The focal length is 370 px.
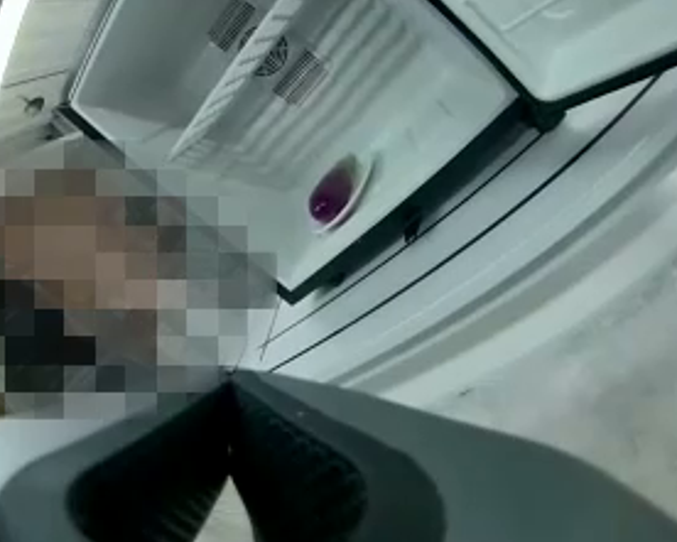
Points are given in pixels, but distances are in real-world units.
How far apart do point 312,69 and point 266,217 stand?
0.257 meters

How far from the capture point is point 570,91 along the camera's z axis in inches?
10.14

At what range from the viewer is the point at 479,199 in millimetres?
422

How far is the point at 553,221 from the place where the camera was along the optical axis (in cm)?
32.4

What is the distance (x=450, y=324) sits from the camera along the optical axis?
0.412m

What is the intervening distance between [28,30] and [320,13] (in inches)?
112.99

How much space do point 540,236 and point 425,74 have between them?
1.149ft

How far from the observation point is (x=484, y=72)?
14.60 inches

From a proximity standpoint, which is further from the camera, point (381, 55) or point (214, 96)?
point (381, 55)

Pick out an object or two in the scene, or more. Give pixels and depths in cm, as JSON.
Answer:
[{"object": "eggplant", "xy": [325, 197], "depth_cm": 51.3}]

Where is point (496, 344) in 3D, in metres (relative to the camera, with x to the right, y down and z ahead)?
(0.234, 0.111, 0.559)

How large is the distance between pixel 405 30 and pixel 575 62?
1.096 feet

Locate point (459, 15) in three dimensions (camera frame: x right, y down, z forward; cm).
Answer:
(10.3, -18.8, 24.6)

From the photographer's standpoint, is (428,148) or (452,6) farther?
(428,148)

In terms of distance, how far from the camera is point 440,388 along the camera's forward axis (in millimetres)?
595

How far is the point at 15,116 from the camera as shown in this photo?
2.319 meters

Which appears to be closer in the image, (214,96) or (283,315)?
(214,96)

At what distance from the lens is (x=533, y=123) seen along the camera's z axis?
1.265ft
